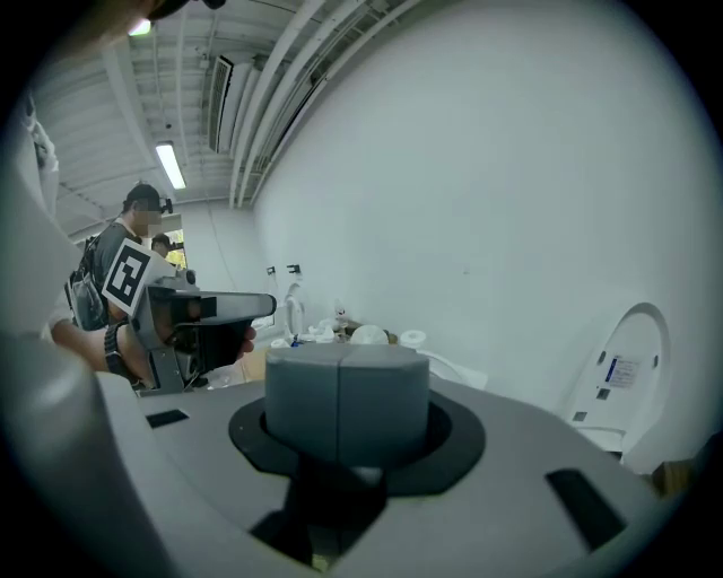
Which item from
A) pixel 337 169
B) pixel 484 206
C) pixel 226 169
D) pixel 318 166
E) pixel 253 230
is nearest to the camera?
pixel 484 206

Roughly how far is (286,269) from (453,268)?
1955 mm

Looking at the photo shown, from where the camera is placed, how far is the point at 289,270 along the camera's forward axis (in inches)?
78.39

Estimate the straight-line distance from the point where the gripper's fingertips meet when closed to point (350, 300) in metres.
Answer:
1.13

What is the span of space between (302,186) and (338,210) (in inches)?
24.86

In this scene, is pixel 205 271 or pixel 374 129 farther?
pixel 205 271

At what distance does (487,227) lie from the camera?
0.53m

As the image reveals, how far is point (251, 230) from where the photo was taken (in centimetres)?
302.0

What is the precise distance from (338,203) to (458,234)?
2.709 ft

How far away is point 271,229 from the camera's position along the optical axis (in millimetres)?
2260

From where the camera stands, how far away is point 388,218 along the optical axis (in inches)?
33.80

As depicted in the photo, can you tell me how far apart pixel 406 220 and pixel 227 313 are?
812mm

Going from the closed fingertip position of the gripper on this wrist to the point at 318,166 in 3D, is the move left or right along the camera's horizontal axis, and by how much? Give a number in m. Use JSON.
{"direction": "left", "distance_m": 0.332}

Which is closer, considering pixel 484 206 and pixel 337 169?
pixel 484 206

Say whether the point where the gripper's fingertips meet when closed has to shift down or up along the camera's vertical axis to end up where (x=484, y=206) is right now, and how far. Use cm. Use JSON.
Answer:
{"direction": "up", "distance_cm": 35.3}

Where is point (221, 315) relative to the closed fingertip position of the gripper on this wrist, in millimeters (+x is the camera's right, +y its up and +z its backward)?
(-125, 25, -30)

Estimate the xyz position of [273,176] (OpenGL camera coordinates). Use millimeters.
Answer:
(-1130, 1451, -1889)

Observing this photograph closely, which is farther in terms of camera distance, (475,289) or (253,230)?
(253,230)

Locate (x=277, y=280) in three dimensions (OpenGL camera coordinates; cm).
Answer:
(-126.5, 9.2, -247.8)

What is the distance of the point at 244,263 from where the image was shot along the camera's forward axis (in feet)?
9.44

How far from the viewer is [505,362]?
55.7 centimetres

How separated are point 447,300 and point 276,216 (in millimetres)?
2238

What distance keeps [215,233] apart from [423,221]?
3.71 m

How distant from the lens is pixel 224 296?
139 millimetres

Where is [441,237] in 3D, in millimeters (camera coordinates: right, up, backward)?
(351, 211, -681)

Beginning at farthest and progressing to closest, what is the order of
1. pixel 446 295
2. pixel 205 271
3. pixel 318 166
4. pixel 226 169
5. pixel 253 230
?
pixel 253 230, pixel 205 271, pixel 226 169, pixel 318 166, pixel 446 295

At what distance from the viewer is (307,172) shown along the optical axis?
1.32 meters
